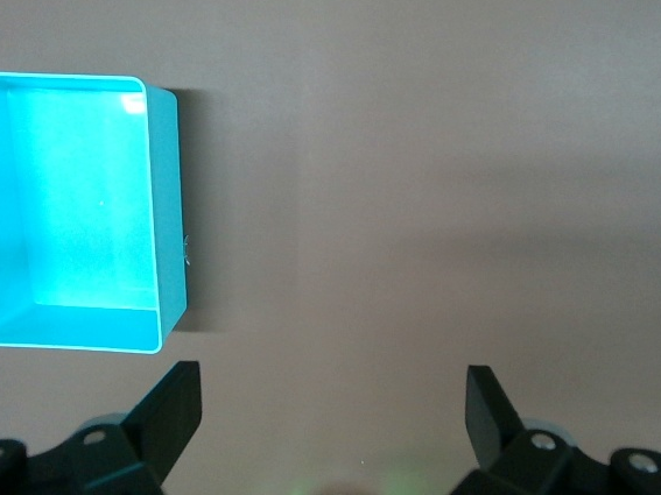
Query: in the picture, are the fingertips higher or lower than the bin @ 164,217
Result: The fingertips are lower in the picture.
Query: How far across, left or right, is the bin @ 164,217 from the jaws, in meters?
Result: Roughly 0.229 m left for the bin @ 164,217.
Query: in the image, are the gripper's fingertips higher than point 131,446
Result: Yes.
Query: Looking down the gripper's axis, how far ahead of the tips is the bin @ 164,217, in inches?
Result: 15.1 in from the fingertips.
